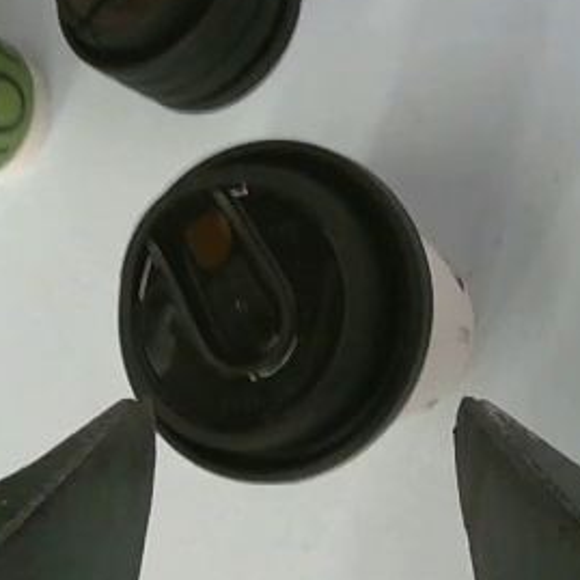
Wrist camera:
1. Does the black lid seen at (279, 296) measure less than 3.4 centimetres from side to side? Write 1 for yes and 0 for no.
0
